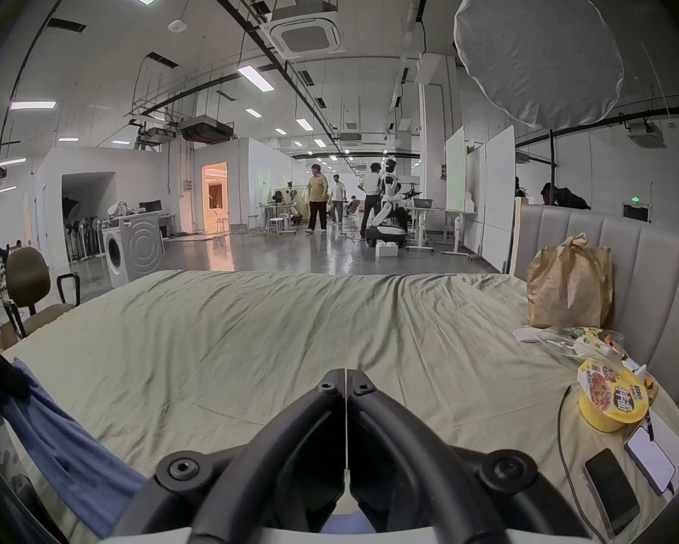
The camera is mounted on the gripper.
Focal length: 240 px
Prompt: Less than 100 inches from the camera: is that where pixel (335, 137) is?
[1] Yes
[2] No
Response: [2] No

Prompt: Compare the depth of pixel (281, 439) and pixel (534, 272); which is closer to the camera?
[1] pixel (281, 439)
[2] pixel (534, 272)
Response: [1] pixel (281, 439)

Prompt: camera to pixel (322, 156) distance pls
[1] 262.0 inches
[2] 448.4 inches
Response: [1] 262.0 inches

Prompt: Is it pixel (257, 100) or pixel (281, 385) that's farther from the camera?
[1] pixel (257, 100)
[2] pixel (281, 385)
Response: [1] pixel (257, 100)

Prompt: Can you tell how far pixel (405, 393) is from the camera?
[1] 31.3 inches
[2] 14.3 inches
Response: [2] 14.3 inches

